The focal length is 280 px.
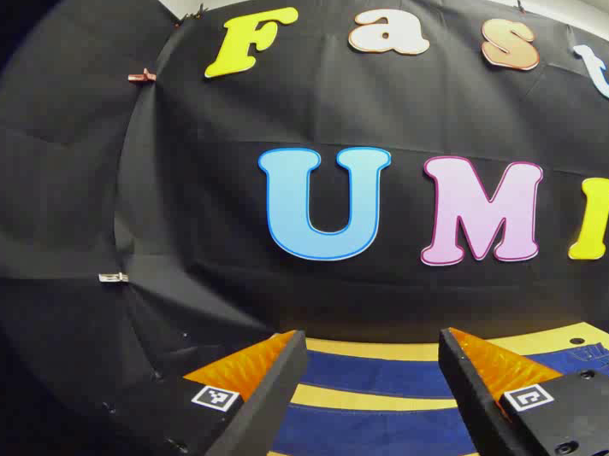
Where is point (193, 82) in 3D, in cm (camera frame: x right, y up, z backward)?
(-41.5, 53.3, -75.8)

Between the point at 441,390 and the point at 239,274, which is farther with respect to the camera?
the point at 239,274

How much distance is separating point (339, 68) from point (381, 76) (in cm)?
12.2

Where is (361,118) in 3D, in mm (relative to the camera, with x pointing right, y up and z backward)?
(136, 323, -644)

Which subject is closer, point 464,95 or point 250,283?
point 464,95

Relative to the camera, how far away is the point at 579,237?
1.753 feet

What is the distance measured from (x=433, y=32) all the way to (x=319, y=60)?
37.3 centimetres

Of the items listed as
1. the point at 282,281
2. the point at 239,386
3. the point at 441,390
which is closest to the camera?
the point at 239,386

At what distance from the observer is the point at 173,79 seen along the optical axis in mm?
781

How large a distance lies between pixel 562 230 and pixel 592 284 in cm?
33.2

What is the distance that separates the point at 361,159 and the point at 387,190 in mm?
111

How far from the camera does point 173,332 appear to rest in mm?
825

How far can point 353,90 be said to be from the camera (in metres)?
0.64

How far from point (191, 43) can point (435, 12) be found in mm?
901

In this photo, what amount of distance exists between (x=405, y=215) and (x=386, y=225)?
59 mm

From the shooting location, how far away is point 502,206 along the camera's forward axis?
0.59m

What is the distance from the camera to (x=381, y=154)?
2.108 feet

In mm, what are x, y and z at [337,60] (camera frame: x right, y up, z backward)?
(63, 540, -642)

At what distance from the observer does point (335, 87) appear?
2.137ft

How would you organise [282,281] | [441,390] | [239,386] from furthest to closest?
[282,281] > [441,390] > [239,386]

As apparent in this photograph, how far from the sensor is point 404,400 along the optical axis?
18.86 inches

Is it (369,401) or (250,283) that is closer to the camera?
(369,401)

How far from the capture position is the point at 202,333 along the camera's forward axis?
2.856ft
